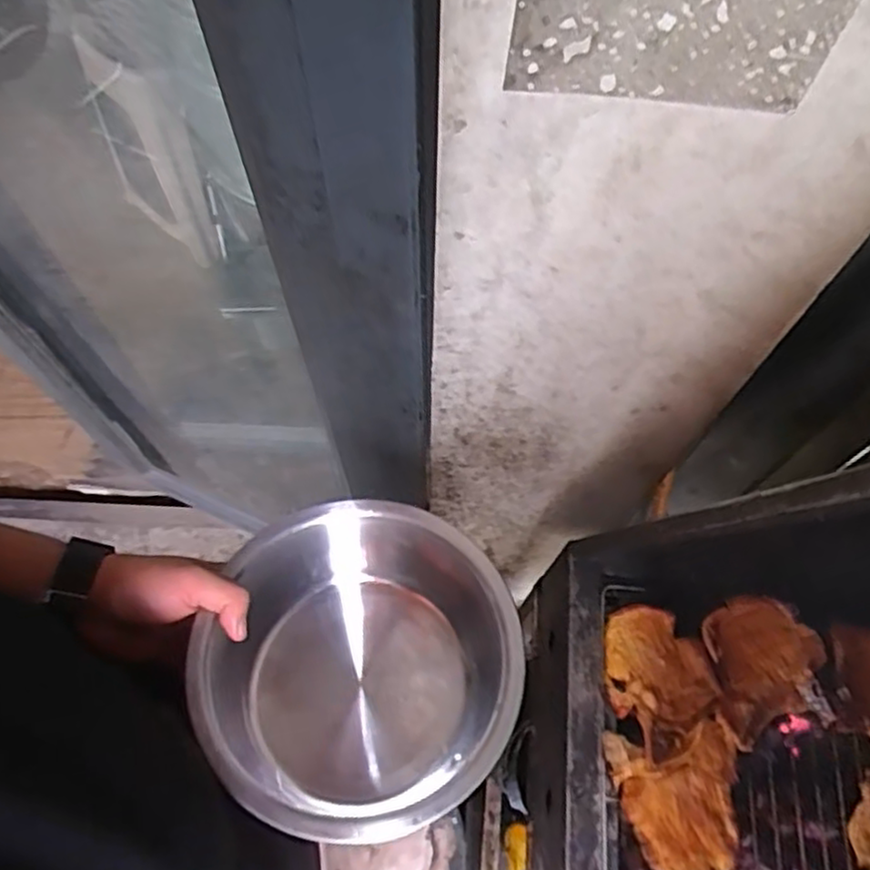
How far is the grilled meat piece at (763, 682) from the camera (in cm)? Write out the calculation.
Endpoints: (749, 596), (749, 750)
Physical size ≈ 13.7 cm
Apparent size = 750 − 596 = 154 px
Focal length ≈ 690 px
Depth = focal length × physical size / apparent size = 690 × 13.7 / 154 = 61.4 cm
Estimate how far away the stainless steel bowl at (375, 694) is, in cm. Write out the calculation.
Endpoints: (357, 500), (357, 846)
Physical size ≈ 26.2 cm
Apparent size = 846 − 500 = 346 px
Depth = focal length × physical size / apparent size = 690 × 26.2 / 346 = 52.2 cm
